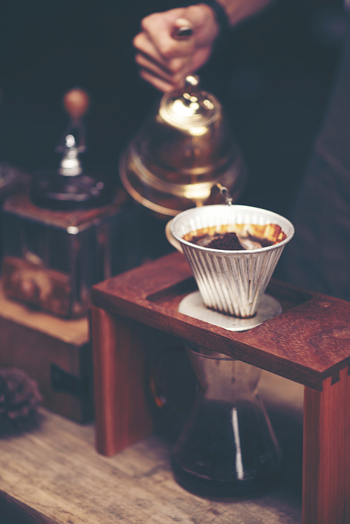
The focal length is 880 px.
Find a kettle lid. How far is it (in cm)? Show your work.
Location: (190, 105)
Opposite edges: (159, 106), (220, 105)
Size in pixels = sqrt((220 - 159)^2 + (106 - 105)^2) = 61 px
Real size ≈ 6.7 cm
Distance from the camera = focal length * real size / size in pixels = 880 * 6.7 / 61 = 96.7 cm
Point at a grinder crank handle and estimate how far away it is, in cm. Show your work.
Location: (75, 116)
Opposite edges: (64, 152), (78, 87)
Size in pixels = sqrt((78 - 64)^2 + (152 - 87)^2) = 66 px
Real size ≈ 8.1 cm
Distance from the camera = focal length * real size / size in pixels = 880 * 8.1 / 66 = 108.0 cm
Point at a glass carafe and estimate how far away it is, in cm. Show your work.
Location: (225, 432)
Opposite edges: (222, 355), (228, 496)
Size in pixels = sqrt((228 - 222)^2 + (496 - 355)^2) = 141 px
Real size ≈ 14.4 cm
Distance from the camera = focal length * real size / size in pixels = 880 * 14.4 / 141 = 89.9 cm
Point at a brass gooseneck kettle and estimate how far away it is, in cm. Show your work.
Location: (182, 153)
Opposite edges: (152, 210), (213, 94)
Size in pixels = sqrt((213 - 152)^2 + (210 - 94)^2) = 131 px
Real size ≈ 14.6 cm
Distance from the camera = focal length * real size / size in pixels = 880 * 14.6 / 131 = 98.1 cm
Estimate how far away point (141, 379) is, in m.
0.985
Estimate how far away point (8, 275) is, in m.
1.118
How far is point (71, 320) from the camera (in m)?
1.075
